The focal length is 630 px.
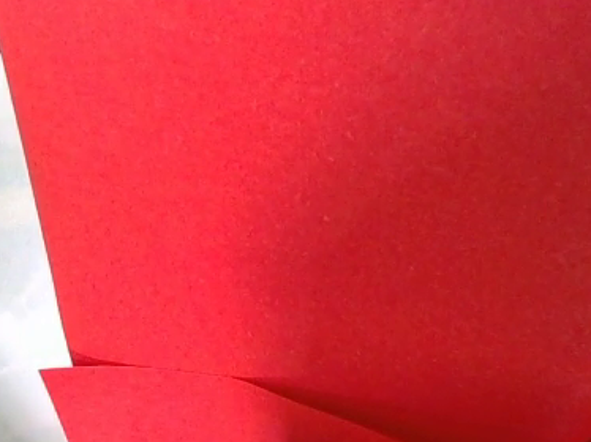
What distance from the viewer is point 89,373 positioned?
0.387ft

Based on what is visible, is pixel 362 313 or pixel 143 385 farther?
pixel 143 385

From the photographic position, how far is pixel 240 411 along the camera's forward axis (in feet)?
0.303

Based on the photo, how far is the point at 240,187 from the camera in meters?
0.085

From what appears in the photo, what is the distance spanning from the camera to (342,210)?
7.5 cm

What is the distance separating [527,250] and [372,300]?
2.0 centimetres

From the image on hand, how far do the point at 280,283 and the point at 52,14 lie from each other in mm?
59

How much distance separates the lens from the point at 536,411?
2.54 inches

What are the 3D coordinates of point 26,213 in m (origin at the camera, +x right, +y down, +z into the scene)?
(-0.054, -0.001, 0.124)

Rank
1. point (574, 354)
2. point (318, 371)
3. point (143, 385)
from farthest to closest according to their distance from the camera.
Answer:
point (143, 385)
point (318, 371)
point (574, 354)

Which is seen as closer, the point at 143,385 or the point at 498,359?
the point at 498,359

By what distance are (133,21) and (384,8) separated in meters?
0.041

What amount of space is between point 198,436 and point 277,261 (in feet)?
0.123

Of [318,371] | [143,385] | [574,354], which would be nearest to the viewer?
[574,354]

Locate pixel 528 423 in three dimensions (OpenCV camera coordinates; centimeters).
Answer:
(2.5, 2.2, 6.5)

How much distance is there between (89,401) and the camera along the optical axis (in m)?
0.120

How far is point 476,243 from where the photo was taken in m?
0.066

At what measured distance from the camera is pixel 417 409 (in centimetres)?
7.4

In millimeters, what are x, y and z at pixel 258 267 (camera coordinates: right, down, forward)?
(-5, 7, 86)

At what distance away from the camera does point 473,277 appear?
0.066 m

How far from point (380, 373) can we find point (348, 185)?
0.077 ft

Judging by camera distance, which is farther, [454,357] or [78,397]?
[78,397]
